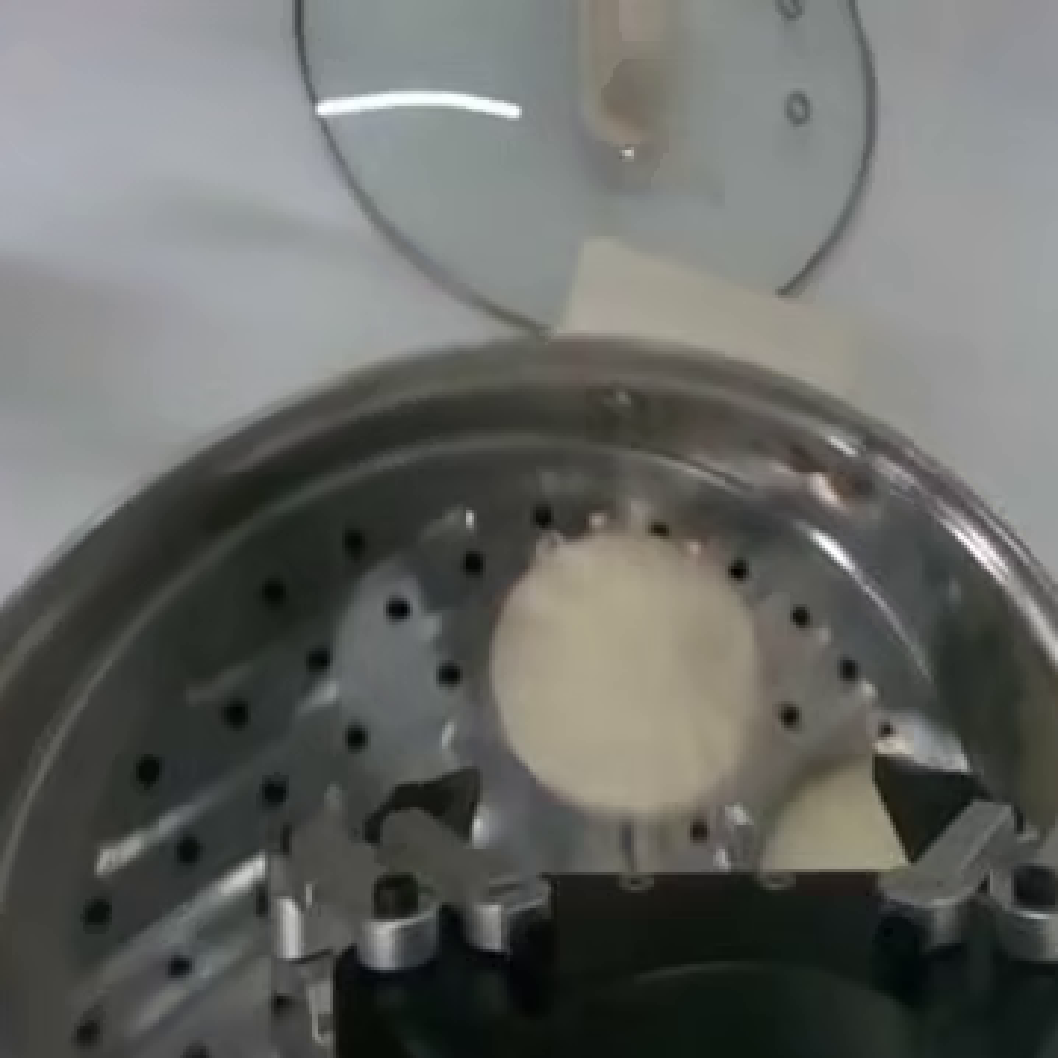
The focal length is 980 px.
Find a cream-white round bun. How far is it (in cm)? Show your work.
Location: (635, 735)
Edge pixels: (626, 534), (626, 814)
Apparent span = 814 - 534 = 280 px
Physical span: about 7.8 cm
Depth = focal length * physical span / apparent span = 980 * 7.8 / 280 = 27.3 cm
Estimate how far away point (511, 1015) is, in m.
0.13
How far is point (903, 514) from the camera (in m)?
0.24
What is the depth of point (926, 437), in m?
0.48
